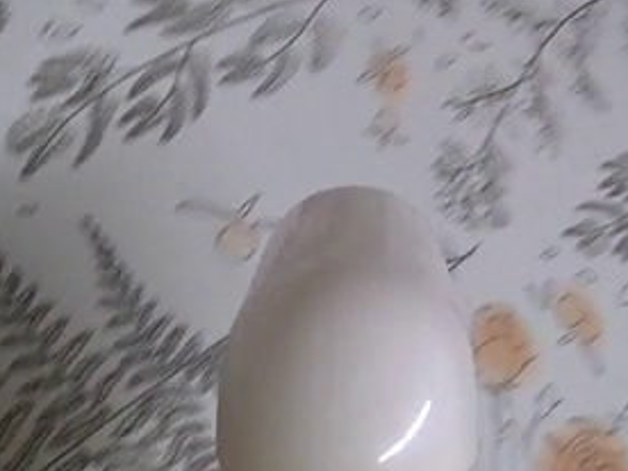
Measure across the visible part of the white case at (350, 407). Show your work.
True size ≈ 2.1 cm
Edges: (217, 407), (478, 407)
Size in the image = 478 - 217 = 261 px
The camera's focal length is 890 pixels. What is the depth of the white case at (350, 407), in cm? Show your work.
Depth = focal length * true size / size in the image = 890 * 2.1 / 261 = 7.2 cm
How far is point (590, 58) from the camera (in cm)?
25.8
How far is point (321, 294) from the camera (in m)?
0.07
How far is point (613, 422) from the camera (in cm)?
20.9
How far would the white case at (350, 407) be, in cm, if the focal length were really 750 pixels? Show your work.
Depth = focal length * true size / size in the image = 750 * 2.1 / 261 = 6.0 cm
